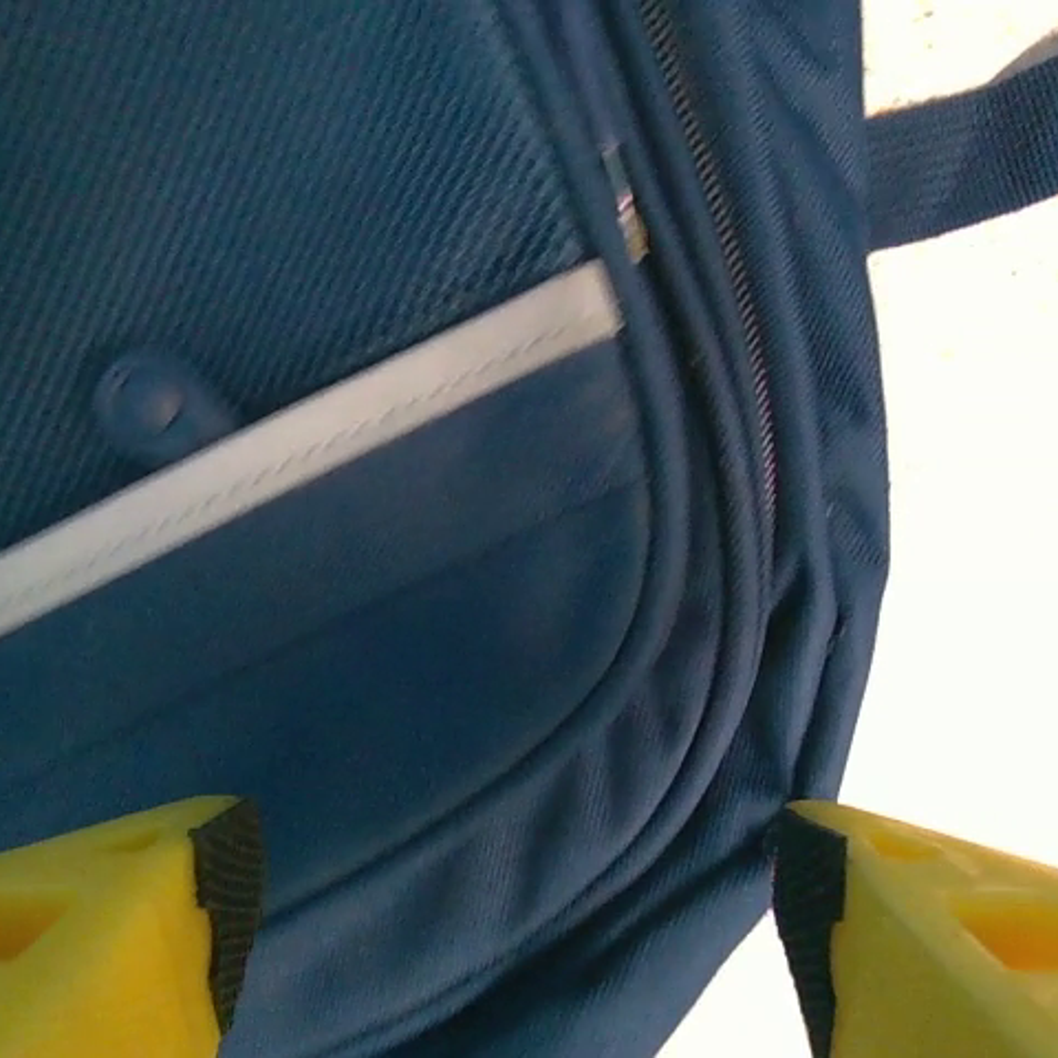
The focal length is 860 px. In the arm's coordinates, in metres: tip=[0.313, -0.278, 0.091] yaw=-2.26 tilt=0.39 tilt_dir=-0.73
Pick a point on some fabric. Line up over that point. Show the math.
Fabric: at (512, 926)
Where the gripper would land: (510, 767)
Gap right in the image ≈ 0.001 m
Gap up in the image ≈ -0.024 m
Image right, in the arm's axes = (cos(yaw), sin(yaw)) = (cos(-2.26), sin(-2.26)) = (-0.636, -0.772)
Image up, in the arm's axes = (-sin(yaw), cos(yaw)) = (0.772, -0.636)
Move = gap right · image right + gap up · image up = 0.001 · (-0.636, -0.772) + (-0.024) · (0.772, -0.636) = (-0.019, 0.014) m
New position = tip + move = (0.313, -0.278) + (-0.019, 0.014) = (0.294, -0.264) m
Distance to move = √((-0.019)² + 0.014²) = 0.024 m
Lined up before moving (within 0.02 m)? 0.024 ≥ 0.02, so no
